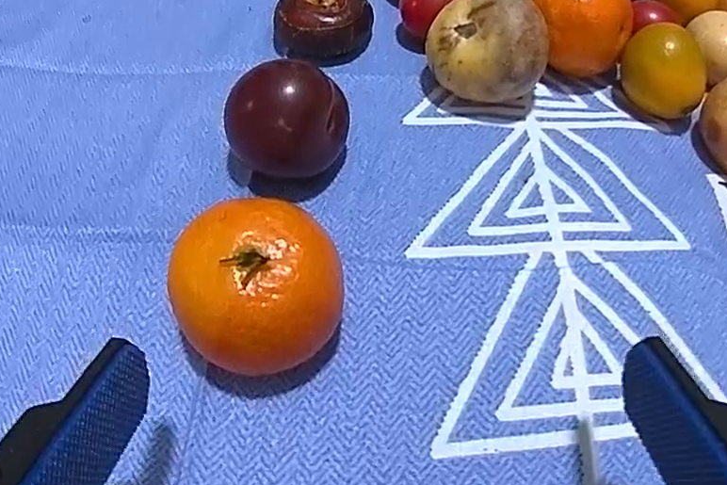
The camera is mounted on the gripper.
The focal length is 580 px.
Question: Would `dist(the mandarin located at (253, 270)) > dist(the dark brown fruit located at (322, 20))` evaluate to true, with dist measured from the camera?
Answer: no

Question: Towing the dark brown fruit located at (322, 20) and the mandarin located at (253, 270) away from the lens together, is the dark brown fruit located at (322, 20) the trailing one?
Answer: no

